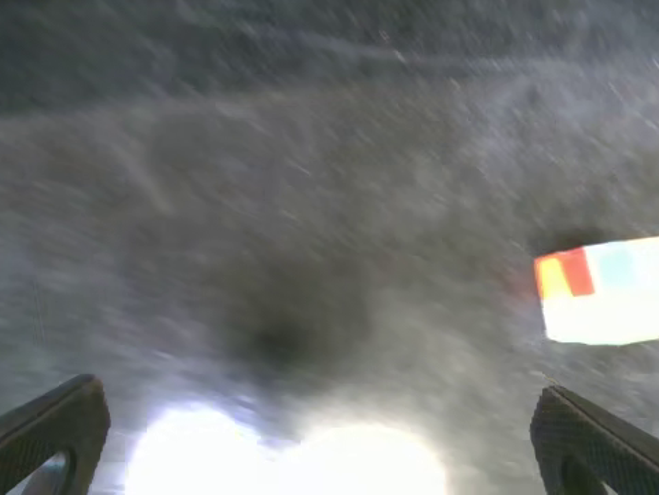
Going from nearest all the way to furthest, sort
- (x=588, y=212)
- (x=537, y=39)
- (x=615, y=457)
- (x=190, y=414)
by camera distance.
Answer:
1. (x=615, y=457)
2. (x=190, y=414)
3. (x=588, y=212)
4. (x=537, y=39)

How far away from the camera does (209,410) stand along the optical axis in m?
0.247

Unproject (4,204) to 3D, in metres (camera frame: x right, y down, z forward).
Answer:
(-0.189, -0.025, 0.255)

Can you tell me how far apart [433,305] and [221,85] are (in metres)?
0.192

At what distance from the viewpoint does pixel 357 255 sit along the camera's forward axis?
0.905 ft

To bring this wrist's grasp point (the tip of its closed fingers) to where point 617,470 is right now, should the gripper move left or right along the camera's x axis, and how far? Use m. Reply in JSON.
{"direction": "right", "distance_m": 0.047}

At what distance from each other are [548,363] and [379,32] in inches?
9.58

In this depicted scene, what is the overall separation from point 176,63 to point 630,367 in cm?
34.6

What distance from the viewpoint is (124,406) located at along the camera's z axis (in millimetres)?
242

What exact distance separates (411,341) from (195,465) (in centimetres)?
13.9

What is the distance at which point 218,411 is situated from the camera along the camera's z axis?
24.7 centimetres

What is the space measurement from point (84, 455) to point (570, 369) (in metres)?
0.275

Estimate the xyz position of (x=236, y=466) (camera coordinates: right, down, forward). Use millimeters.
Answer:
(-51, 120, 243)

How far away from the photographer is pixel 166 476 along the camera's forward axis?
23.7 centimetres

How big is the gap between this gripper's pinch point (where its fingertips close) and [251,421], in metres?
0.168

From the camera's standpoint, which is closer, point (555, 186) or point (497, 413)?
point (497, 413)

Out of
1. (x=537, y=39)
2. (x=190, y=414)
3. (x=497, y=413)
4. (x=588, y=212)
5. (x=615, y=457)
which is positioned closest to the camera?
(x=615, y=457)

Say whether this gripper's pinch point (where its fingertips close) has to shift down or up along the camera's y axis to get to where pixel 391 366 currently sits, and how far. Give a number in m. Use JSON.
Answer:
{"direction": "down", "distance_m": 0.038}

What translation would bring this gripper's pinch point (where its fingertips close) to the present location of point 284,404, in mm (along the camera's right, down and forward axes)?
(-24, 57, 153)

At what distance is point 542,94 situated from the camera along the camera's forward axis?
31.7cm

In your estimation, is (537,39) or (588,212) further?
(537,39)

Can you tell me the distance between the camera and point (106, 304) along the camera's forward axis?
0.825 feet

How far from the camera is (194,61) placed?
289mm

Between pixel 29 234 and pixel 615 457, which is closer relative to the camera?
pixel 615 457

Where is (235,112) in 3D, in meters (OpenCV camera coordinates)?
(-0.060, -0.086, 0.285)

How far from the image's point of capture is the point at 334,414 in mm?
255

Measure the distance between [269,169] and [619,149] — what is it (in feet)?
0.794
